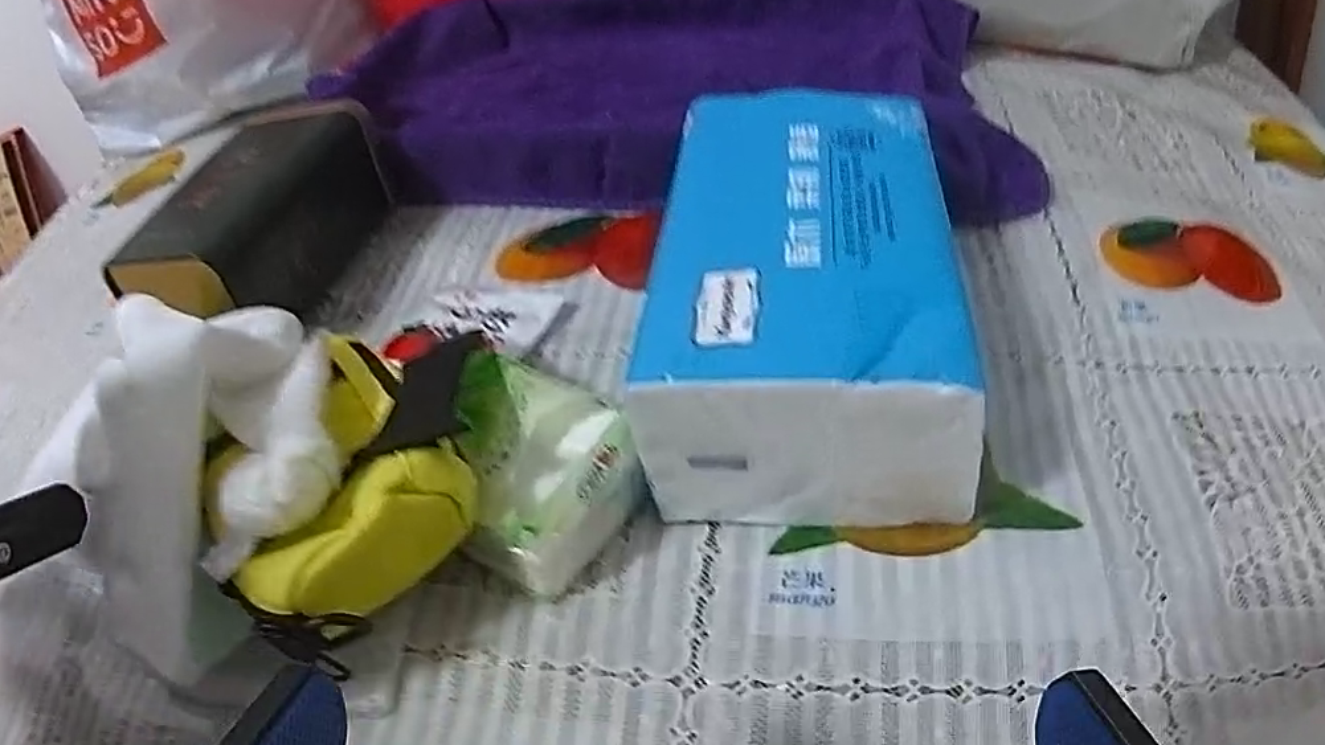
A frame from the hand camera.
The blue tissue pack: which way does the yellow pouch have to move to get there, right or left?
Right.
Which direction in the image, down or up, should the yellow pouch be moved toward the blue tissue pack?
Up.
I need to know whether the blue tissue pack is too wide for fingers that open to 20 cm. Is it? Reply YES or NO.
NO.
